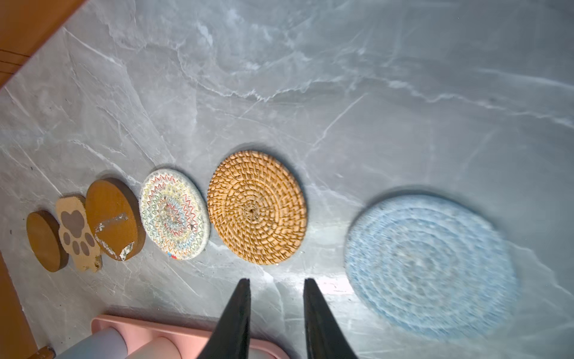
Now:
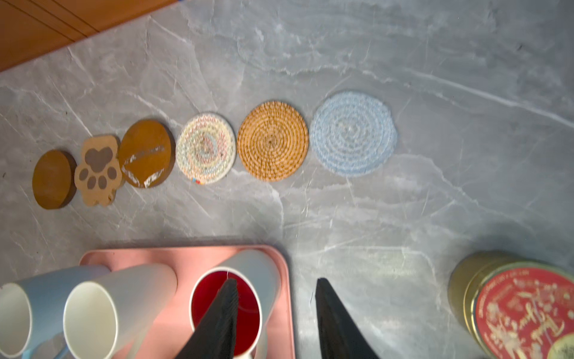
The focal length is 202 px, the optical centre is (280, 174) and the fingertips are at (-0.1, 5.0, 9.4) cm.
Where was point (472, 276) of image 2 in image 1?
out of view
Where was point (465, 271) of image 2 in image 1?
out of view
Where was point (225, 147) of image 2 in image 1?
[194, 216]
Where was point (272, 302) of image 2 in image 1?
out of view
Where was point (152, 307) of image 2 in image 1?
out of view
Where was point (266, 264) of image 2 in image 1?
out of view
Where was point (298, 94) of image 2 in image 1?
[280, 134]
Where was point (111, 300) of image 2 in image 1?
out of view
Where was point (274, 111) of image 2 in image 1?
[250, 167]
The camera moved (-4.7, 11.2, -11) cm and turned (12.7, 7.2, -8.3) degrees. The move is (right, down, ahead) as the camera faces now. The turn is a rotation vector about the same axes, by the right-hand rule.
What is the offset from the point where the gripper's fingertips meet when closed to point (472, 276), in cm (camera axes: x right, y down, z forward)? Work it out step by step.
In image 1: out of view, so can't triangulate
Depth by eye ≈ 20.0 cm
Right of the camera ≈ 19.2 cm
Down from the camera ≈ 9.6 cm
Offset = (right, down, depth) - fingertips = (19.2, 9.6, 20.0) - (-0.1, 5.0, 9.4) = (19.3, 4.6, 10.6) cm
Would the fingertips close on that exact spot? no
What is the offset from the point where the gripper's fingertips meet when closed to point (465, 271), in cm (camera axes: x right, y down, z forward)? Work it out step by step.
In image 1: out of view, so can't triangulate
Depth by eye ≈ 21.2 cm
Right of the camera ≈ 19.5 cm
Down from the camera ≈ 9.7 cm
Offset = (right, down, depth) - fingertips = (19.5, 9.7, 21.2) - (-0.1, 5.0, 9.4) = (19.6, 4.7, 11.8) cm
Would the fingertips close on that exact spot? no
